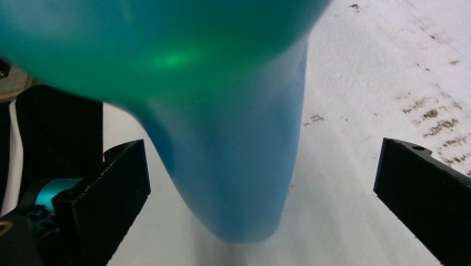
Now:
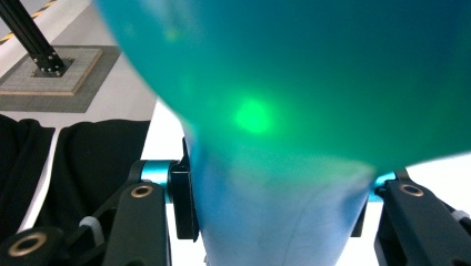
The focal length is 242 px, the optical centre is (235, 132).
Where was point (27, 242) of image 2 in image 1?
on the gripper
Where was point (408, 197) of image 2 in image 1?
on the gripper
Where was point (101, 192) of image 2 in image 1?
[80, 141]
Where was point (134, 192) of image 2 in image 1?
on the gripper
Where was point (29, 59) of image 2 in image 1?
out of view
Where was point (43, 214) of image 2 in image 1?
[27, 173]
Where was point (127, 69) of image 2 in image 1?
hidden
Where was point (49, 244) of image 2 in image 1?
on the gripper
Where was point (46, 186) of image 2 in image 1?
[19, 148]
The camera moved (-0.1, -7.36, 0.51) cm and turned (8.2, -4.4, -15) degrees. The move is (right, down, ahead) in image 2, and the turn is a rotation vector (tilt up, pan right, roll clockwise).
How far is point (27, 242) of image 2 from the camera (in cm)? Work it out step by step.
In image 1: it moves with the camera, so can't triangulate
Depth by eye ≈ 5.4 cm
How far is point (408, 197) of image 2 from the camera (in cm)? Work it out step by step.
In image 1: it moves with the camera, so can't triangulate
Depth by eye ≈ 6.6 cm
